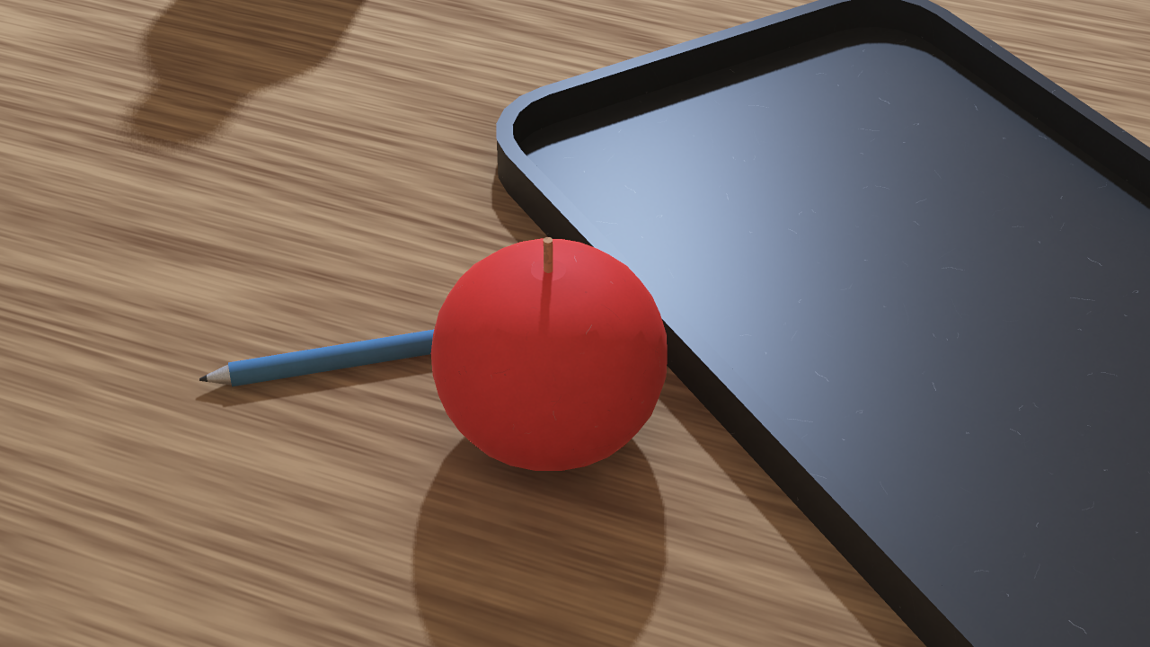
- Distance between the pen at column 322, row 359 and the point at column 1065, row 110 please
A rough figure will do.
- About 11 in
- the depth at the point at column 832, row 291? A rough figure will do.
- About 21 in
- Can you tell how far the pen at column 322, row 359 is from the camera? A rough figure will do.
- About 20 in
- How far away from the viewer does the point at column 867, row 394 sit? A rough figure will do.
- About 19 in
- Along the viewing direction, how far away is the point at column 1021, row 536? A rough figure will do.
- About 18 in
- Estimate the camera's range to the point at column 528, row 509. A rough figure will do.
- About 18 in
